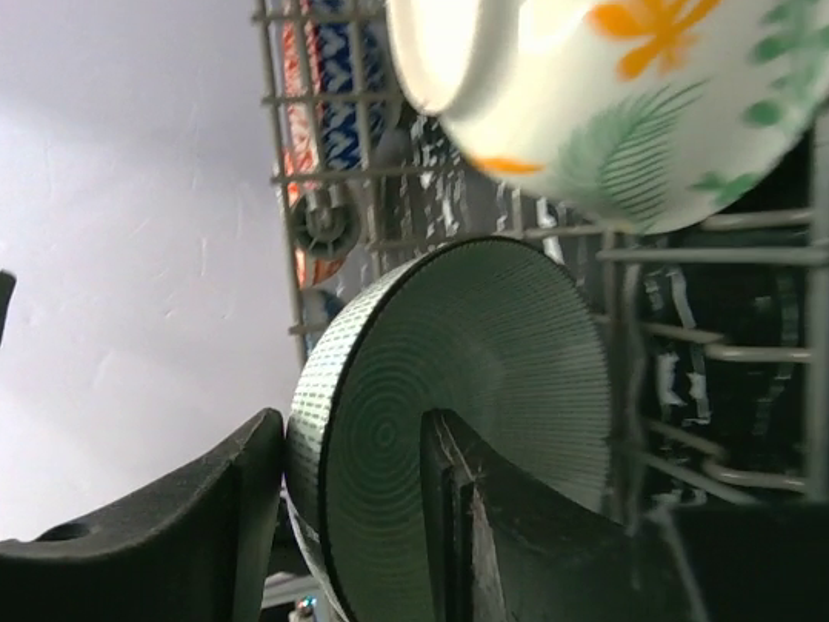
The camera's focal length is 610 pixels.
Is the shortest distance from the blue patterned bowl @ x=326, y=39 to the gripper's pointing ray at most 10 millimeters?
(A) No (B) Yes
A
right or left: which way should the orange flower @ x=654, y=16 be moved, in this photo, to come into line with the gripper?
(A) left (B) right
A
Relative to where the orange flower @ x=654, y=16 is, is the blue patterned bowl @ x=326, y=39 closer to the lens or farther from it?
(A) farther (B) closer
A
